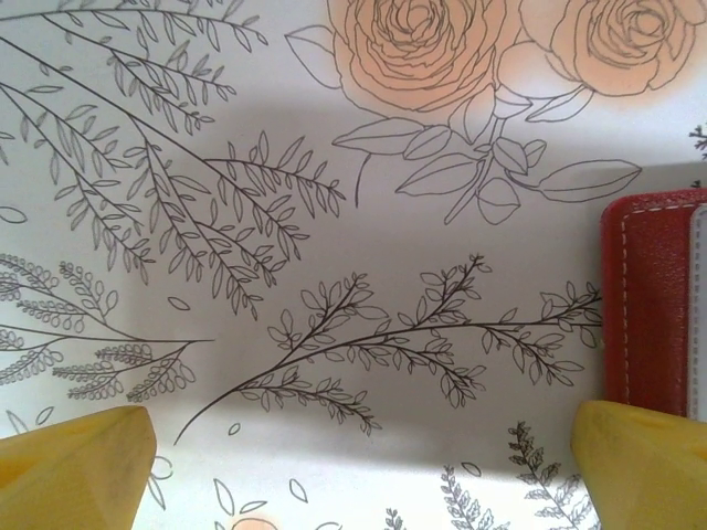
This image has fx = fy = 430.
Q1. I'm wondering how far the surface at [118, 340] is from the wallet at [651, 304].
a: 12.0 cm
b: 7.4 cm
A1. a: 12.0 cm

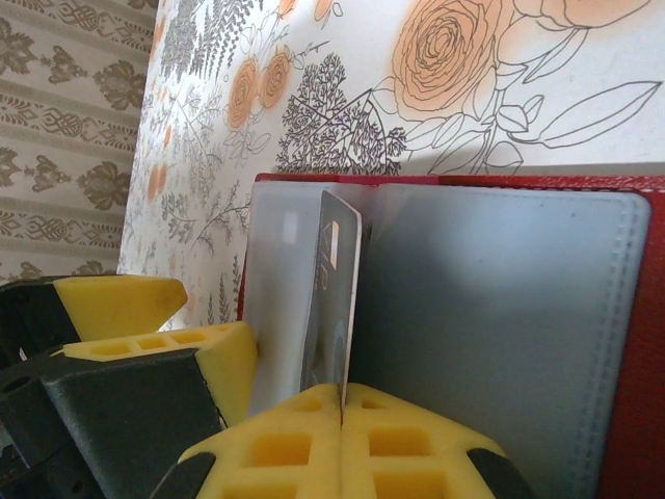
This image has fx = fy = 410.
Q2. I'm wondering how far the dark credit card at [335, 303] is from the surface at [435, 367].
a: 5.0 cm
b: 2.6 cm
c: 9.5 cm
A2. b: 2.6 cm

